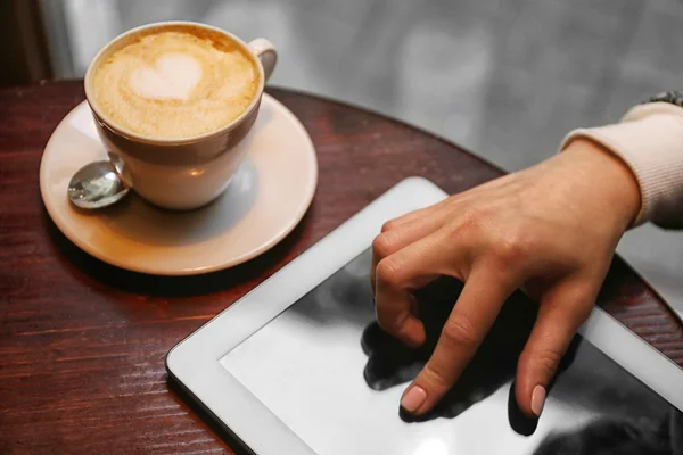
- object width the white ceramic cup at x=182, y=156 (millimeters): 95
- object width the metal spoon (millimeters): 32
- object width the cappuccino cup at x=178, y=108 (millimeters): 92
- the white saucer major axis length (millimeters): 147
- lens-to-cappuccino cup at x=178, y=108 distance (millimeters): 574
